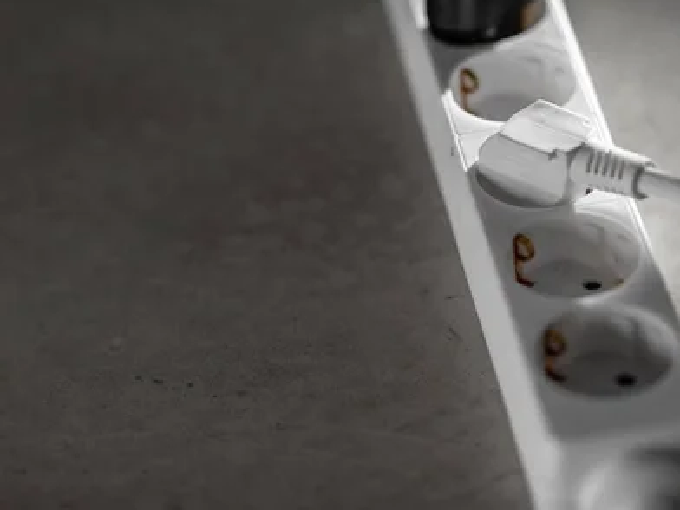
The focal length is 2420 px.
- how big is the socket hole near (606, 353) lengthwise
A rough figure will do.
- 40 millimetres
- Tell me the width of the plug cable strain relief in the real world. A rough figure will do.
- 14 millimetres
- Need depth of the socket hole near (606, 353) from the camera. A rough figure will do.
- 737 millimetres
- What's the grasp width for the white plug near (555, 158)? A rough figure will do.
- 31 millimetres
